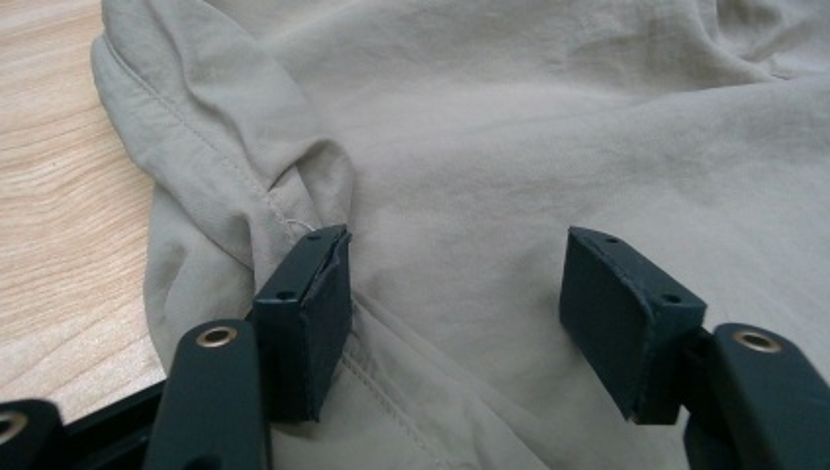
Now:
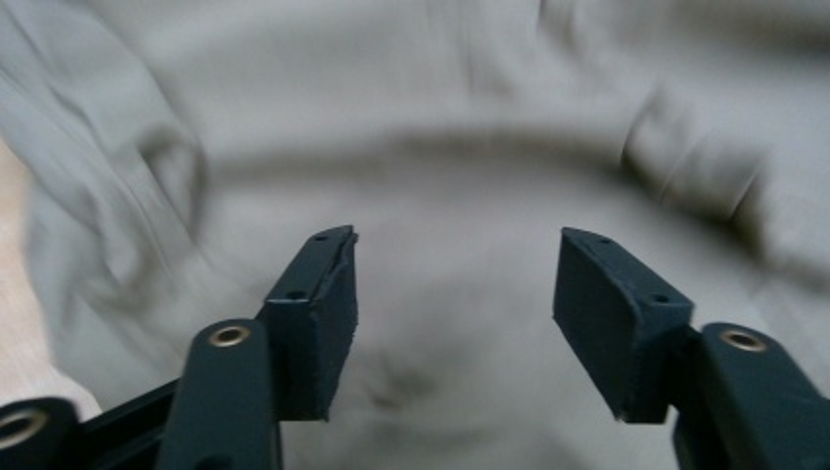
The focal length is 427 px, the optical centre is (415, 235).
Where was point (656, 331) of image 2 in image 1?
on the gripper
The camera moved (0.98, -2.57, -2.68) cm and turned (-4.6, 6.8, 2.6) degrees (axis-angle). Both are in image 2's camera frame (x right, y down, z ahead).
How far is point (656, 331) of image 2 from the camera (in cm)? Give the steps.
Match in image 1: it moves with the camera, so can't triangulate
Depth by eye ≈ 6.4 cm
